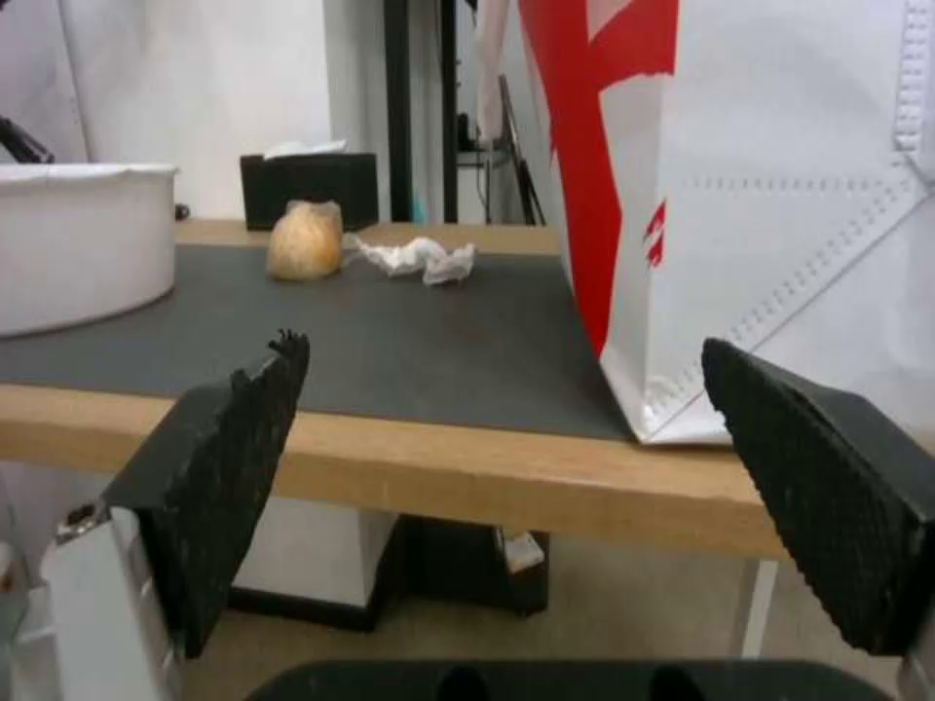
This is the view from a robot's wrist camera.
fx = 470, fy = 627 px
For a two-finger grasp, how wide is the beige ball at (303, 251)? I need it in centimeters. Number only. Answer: 7.3
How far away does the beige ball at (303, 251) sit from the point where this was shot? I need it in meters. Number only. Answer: 0.499
